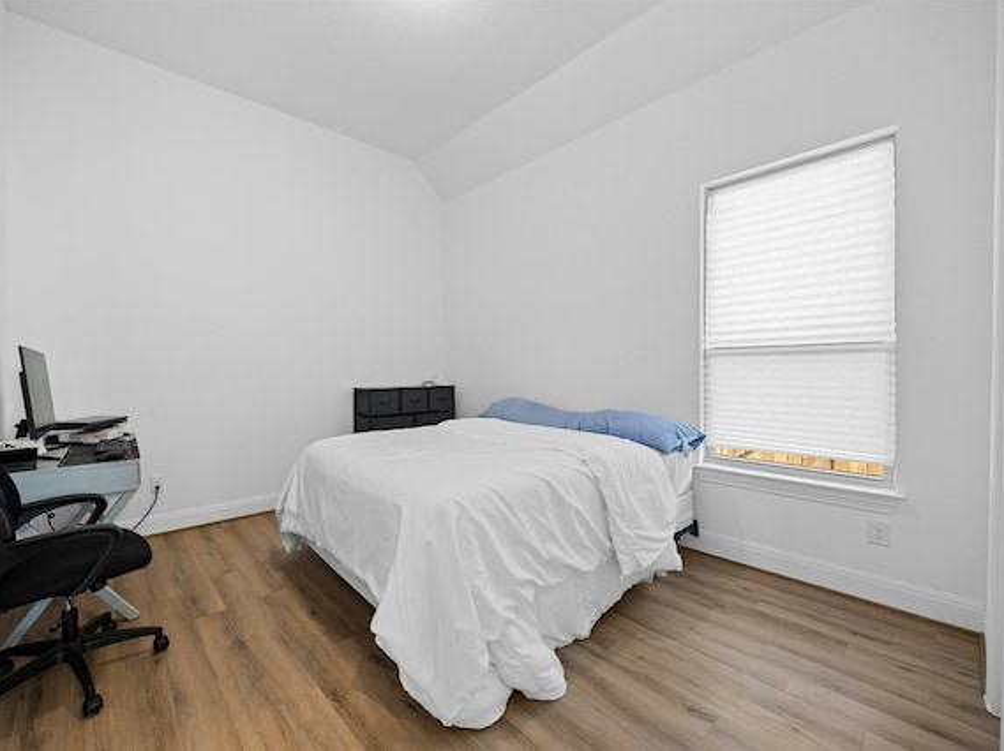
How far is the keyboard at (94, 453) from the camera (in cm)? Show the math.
Opposite edges: (62, 456), (138, 447)
Physical size ≈ 36.8 cm
Size in pixels = √((138 - 62)² + (456 - 447)²) = 77 px
Focal length ≈ 450 px
Depth = focal length × physical size / size in pixels = 450 × 36.8 / 77 = 215.1 cm
